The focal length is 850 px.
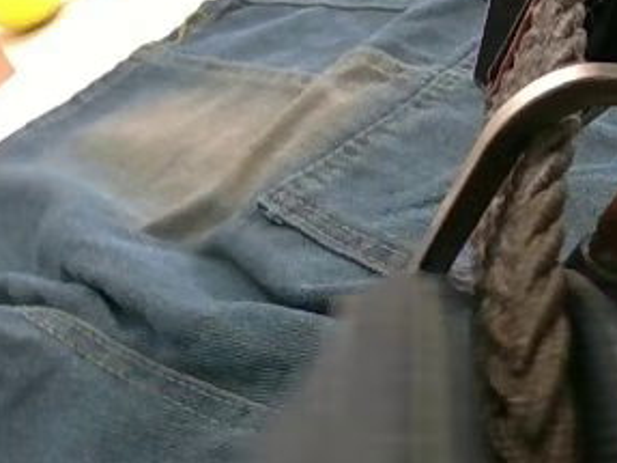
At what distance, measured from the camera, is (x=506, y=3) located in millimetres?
132

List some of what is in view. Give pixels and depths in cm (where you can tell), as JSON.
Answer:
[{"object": "buckle", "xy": [611, 110]}, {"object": "braided belt", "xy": [527, 360], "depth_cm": 6.9}]

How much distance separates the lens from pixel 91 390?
0.269 metres

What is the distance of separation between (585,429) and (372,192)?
0.809 ft

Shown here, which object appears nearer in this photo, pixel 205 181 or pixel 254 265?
pixel 254 265

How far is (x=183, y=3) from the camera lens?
22.98 inches

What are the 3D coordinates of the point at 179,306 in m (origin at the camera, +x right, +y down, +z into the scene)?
(-0.041, 0.024, 0.278)

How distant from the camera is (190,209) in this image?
0.345 meters

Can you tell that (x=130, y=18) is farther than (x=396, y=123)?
Yes

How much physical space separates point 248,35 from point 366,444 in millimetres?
442

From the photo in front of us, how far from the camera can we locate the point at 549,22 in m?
0.103

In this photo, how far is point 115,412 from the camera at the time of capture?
0.258 m

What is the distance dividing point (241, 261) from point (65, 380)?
0.225 ft

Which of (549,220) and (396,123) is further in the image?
(396,123)

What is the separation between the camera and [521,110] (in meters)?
0.084

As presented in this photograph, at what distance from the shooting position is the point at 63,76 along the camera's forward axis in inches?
21.80

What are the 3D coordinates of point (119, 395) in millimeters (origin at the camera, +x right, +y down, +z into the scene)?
(-57, 50, 263)
